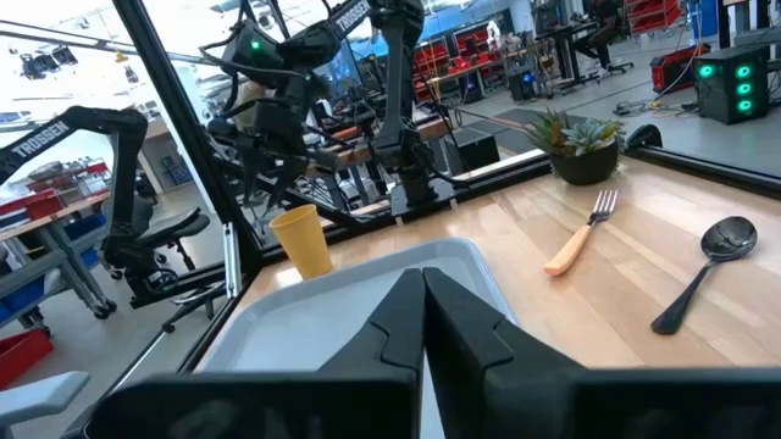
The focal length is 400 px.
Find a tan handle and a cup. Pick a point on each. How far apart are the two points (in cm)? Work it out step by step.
Tan handle: pixel (557, 266), depth ≈ 44.4 cm
Cup: pixel (297, 227), depth ≈ 63.5 cm
Gap in the image plane ≈ 33.8 cm
Depth gap = 63.5 − 44.4 = 19.1 cm
Distance = √(gap in the image plane² + depth gap²) = √(33.8² + 19.1²) = 38.8 cm
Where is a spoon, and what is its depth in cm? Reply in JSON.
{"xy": [727, 242], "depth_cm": 37.9}
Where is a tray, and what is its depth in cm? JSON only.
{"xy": [291, 329], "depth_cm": 53.4}
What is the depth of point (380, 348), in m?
0.063
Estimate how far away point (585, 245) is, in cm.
48.4
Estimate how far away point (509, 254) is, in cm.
52.8
